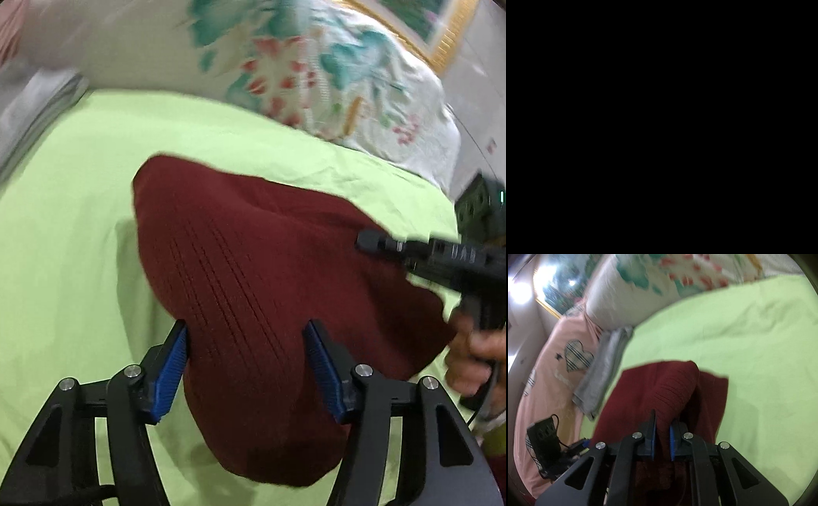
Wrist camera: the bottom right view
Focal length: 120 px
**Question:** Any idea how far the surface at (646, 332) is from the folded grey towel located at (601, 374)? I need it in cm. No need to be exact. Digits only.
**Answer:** 29

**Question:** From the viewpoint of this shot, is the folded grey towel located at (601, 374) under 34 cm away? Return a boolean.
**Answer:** false

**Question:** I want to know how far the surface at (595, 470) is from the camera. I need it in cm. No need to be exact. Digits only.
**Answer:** 4

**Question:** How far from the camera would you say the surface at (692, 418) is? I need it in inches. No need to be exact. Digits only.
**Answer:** 5

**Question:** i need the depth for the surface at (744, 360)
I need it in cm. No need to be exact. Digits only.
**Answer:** 16

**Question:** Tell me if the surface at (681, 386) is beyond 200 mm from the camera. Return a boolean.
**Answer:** false

